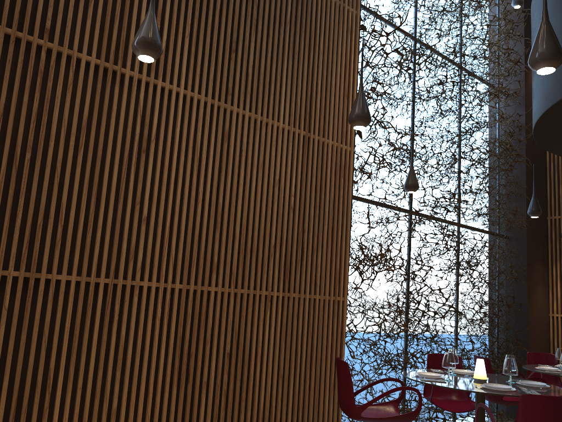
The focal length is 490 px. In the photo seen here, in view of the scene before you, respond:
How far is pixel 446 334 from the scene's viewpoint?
8055 millimetres

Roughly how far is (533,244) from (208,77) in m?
7.29

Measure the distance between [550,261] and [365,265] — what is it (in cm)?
538

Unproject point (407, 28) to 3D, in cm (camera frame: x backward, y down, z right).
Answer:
(-807, -324, 210)

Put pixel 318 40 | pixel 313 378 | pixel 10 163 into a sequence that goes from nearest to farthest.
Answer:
pixel 10 163 < pixel 313 378 < pixel 318 40

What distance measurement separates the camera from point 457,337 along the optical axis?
818 cm

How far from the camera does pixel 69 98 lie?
163 inches

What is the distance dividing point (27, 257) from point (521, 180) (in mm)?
8762

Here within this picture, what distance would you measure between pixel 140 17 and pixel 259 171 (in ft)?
6.26

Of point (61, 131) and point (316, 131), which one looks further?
point (316, 131)

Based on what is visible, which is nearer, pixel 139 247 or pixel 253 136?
pixel 139 247

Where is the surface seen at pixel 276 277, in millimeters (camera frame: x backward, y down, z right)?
(-5369, 592, -45)

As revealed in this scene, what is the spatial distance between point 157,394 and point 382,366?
328 cm

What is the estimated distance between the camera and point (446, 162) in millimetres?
8167

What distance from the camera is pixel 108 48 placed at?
445 centimetres

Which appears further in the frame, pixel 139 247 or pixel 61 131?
pixel 139 247

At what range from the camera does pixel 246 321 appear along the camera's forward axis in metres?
5.13

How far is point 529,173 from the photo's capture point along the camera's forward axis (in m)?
9.48

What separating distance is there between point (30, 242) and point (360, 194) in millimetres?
4480

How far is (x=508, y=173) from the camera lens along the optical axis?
9668 millimetres

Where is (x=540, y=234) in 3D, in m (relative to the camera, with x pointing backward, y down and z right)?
(-9.58, 0.20, 5.12)

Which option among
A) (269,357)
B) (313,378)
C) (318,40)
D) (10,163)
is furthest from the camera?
(318,40)

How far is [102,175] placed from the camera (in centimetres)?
432
